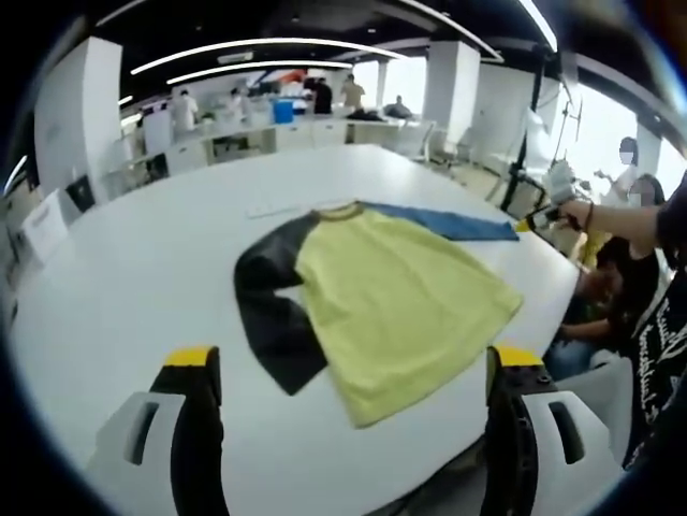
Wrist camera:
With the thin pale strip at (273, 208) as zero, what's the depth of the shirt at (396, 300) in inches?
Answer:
-7.9 inches
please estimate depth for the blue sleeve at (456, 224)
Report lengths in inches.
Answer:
20.7 inches
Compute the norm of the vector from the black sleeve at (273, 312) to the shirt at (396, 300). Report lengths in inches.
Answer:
7.0 inches
